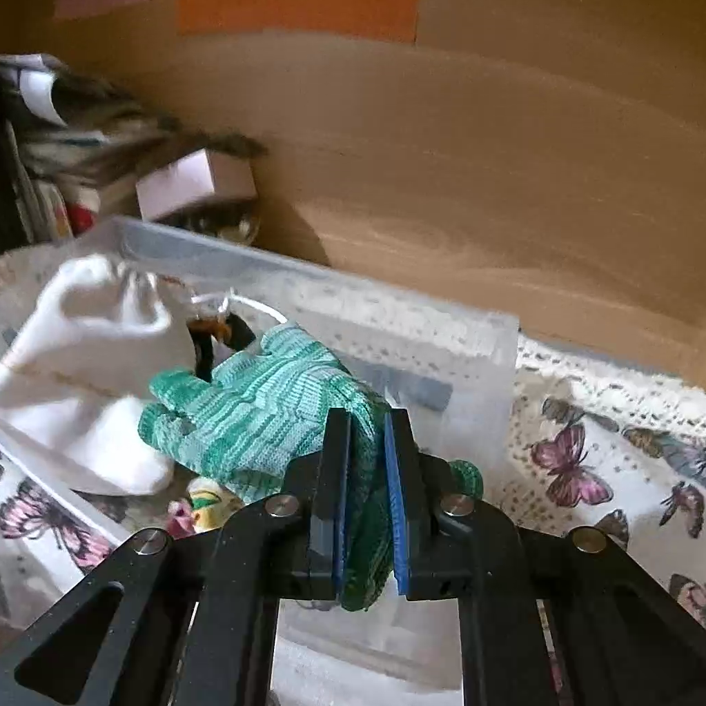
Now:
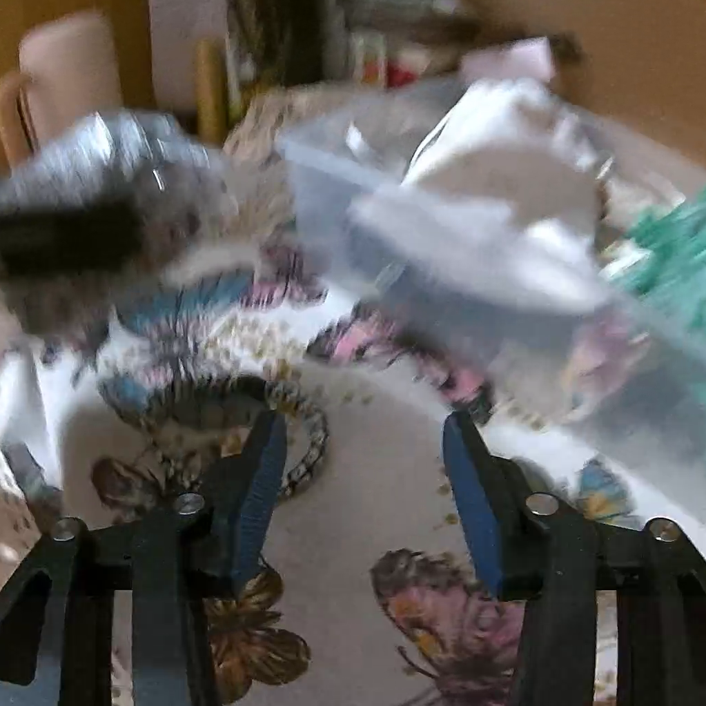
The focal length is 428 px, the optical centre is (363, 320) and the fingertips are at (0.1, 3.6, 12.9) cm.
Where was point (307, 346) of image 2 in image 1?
out of view
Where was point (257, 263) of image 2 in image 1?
out of view
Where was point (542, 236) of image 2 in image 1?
[114, 418]
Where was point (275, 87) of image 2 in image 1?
out of view
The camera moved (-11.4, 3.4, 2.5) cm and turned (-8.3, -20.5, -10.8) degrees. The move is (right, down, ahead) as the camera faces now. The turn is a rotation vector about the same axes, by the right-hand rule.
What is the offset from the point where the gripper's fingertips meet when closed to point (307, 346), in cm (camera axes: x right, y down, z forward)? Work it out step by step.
Match in image 1: out of view, so can't triangulate
Depth by eye ~ 17.1 cm
Right of the camera = (x - centre x) * depth / focal length = (307 - 363) * 17.1 / 428 = -2.2 cm
Down from the camera = (y - centre y) * depth / focal length = (346 - 320) * 17.1 / 428 = 1.0 cm
From the fingertips = (right, down, depth) - fingertips = (-2.2, 1.0, 17.1) - (0.1, 3.6, 12.9) = (-2.3, -2.6, 4.2) cm
Between the fingers? no
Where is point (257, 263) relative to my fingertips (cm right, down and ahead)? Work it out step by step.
Match in image 1: out of view, so can't triangulate
Depth by eye ~ 20.4 cm
Right of the camera ~ -5.2 cm
Down from the camera ~ -2.8 cm
From the fingertips = (right, down, depth) - fingertips = (-5.2, -2.8, 20.4) - (0.1, 3.6, 12.9) = (-5.3, -6.4, 7.5) cm
Between the fingers? no
